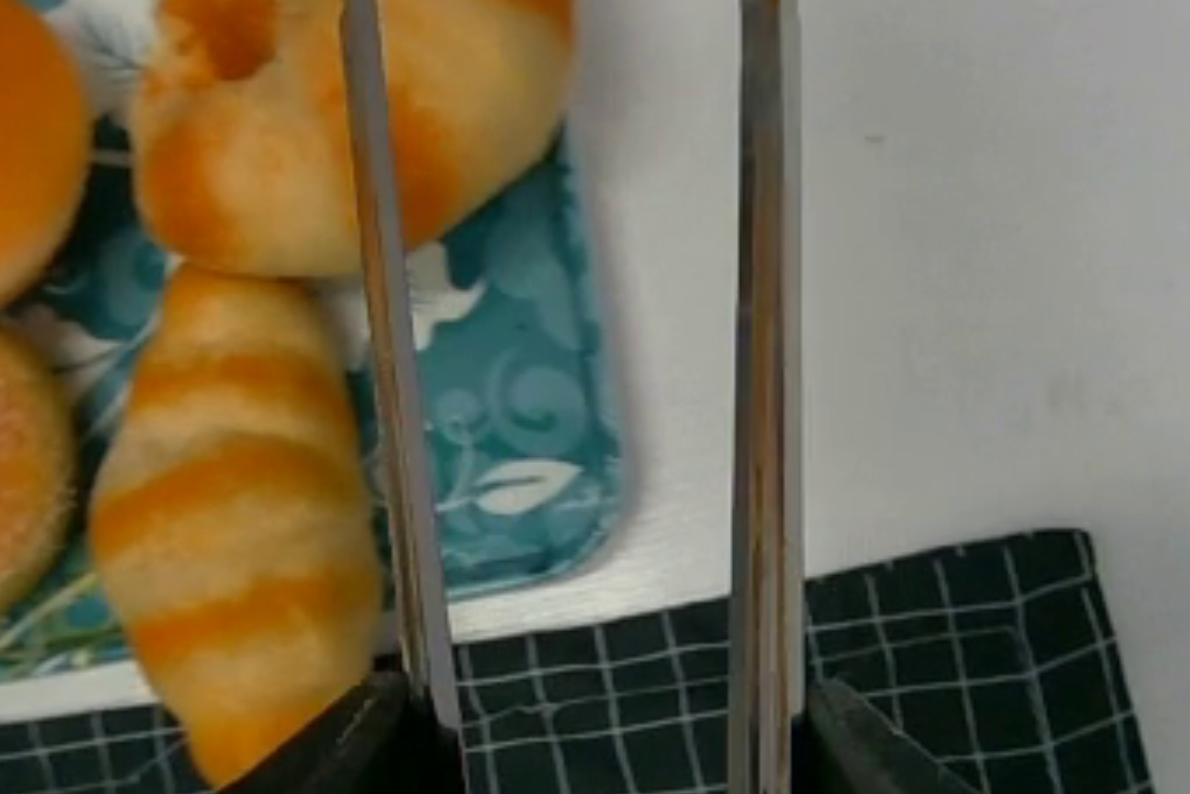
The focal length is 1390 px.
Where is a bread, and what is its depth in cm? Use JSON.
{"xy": [236, 554], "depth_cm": 29.1}
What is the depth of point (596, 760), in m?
0.323
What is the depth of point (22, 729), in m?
0.344
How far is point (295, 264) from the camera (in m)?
0.300
